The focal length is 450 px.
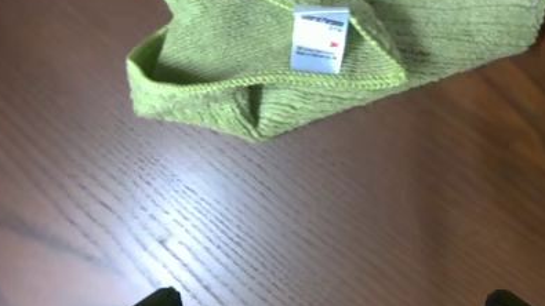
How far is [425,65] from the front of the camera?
8.10 inches

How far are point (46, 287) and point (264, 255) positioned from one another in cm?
13.5

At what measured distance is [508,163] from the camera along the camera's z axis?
0.199 meters

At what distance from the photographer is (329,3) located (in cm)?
19.2

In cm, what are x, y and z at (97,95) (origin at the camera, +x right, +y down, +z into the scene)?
(-9.5, -3.1, 25.9)

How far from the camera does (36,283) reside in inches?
10.92

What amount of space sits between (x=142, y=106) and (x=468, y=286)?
179 mm

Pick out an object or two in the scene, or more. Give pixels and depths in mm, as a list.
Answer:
- white tag (320, 42): 192 mm

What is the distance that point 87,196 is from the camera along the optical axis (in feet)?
0.867

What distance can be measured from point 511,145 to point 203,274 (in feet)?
0.561

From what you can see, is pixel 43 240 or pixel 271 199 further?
pixel 43 240

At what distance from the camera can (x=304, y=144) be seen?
22.7cm

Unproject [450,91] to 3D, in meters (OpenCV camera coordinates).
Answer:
(0.085, -0.029, 0.205)

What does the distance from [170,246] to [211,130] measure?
0.222 ft

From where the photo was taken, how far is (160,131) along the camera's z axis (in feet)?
0.817

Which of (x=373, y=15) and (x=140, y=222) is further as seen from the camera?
(x=140, y=222)

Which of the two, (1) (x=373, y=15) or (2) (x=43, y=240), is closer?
(1) (x=373, y=15)

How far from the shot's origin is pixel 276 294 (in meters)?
0.235
